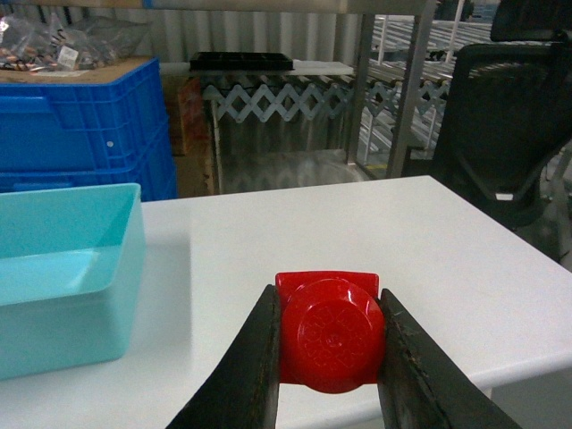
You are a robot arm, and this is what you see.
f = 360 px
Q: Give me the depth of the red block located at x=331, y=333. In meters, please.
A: 0.084 m
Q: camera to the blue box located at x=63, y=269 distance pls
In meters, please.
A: 0.505 m
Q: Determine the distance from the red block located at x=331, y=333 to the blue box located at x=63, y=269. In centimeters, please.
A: 53.6 cm
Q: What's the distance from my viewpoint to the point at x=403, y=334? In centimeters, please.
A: 7.7 cm
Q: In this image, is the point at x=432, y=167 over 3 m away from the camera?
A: no
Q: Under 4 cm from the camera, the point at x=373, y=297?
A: no
